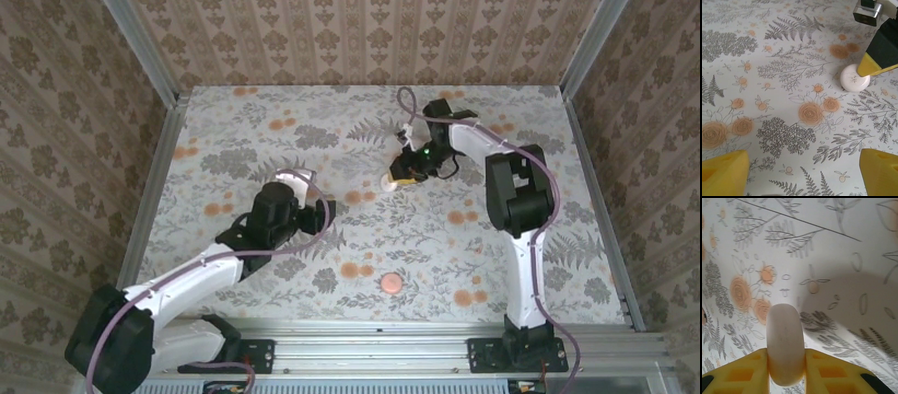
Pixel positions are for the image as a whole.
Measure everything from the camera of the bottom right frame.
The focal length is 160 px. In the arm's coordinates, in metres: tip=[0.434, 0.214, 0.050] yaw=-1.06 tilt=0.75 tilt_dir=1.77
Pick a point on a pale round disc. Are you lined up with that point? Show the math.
Pale round disc: at (702, 320)
Spot straight below the gripper: (818, 334)
Gap right in the image ≈ -0.213 m
Gap up in the image ≈ -0.041 m (measured parallel to the ground, though from here the point appears above the landing spot)
Image right, in the arm's axes = (cos(yaw), sin(yaw)) = (cos(-1.06), sin(-1.06)) = (0.489, -0.872)
Image up, in the arm's axes = (-sin(yaw), cos(yaw)) = (0.872, 0.489)
Move = gap right × image right + gap up × image up = -0.213 × (0.489, -0.872) + (-0.041) × (0.872, 0.489) = (-0.140, 0.166) m
New position = tip + move = (0.434, 0.214) + (-0.140, 0.166) = (0.294, 0.380) m
Distance to move = √((-0.140)² + 0.166²) = 0.217 m
Lined up (within 0.02 m)? 0.217 ≥ 0.02, so no
